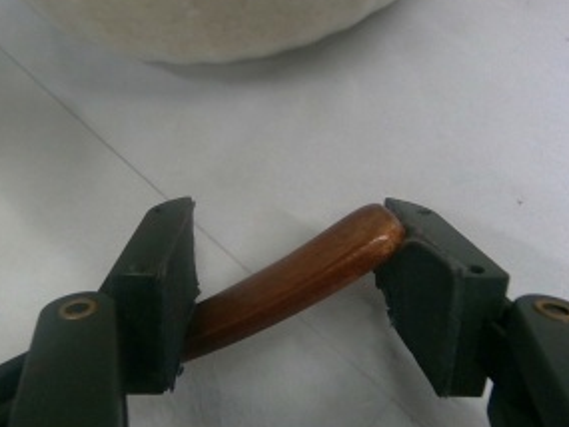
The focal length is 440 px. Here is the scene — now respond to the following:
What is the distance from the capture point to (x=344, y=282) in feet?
0.27

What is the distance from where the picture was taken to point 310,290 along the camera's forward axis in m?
0.08

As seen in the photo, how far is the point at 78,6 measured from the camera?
0.10 m

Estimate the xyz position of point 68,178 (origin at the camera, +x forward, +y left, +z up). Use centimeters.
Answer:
(13.5, 7.0, 1.1)

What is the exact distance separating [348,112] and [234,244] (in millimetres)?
52

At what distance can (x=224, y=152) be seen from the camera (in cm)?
13.2

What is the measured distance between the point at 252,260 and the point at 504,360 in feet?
0.22

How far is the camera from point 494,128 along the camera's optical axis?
0.411ft

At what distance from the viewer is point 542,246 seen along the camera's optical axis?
11.4 centimetres

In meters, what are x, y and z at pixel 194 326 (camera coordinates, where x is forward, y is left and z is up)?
(0.086, 0.018, -0.023)

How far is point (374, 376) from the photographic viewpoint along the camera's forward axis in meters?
0.11

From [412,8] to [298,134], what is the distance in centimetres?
5.7

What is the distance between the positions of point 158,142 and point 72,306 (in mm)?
79

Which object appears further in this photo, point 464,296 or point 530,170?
point 530,170

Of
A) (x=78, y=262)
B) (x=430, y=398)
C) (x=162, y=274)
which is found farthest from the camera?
(x=78, y=262)

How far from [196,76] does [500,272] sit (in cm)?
11.0

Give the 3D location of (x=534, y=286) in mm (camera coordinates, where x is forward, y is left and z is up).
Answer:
(111, -60, -18)

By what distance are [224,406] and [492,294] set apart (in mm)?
70

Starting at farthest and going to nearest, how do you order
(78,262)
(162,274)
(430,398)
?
(78,262), (430,398), (162,274)

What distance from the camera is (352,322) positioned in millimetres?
112

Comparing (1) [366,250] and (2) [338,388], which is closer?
(1) [366,250]

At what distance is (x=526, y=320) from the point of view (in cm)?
6.7
